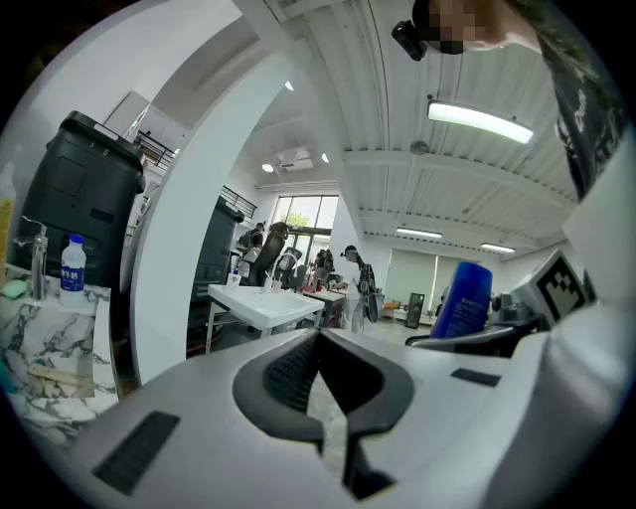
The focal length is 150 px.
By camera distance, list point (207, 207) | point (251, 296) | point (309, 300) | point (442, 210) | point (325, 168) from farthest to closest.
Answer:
point (325, 168) > point (442, 210) > point (309, 300) > point (251, 296) > point (207, 207)

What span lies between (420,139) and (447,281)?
16.765 ft

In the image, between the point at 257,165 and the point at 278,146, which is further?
the point at 257,165

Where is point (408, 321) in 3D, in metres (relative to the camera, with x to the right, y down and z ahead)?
(2.743, 2.041, 3.879)

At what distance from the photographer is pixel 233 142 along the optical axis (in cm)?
52.9

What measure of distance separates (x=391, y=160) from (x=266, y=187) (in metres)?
6.501

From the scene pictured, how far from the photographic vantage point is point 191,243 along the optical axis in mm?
466

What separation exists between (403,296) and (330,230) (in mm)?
3747

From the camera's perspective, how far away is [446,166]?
4.872 ft

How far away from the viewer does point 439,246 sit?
451.1cm

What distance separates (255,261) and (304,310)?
776mm

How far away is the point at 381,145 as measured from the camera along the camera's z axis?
180.2 centimetres

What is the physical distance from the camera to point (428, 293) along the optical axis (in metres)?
4.507

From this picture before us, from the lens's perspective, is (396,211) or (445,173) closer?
(445,173)

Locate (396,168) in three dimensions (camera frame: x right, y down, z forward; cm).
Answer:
(129.4, -140.9, 211.8)

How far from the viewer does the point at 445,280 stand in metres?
4.416

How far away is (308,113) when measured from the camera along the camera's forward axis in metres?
1.289

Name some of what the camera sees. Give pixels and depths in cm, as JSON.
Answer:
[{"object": "sink counter", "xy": [260, 303], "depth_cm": 92.7}]
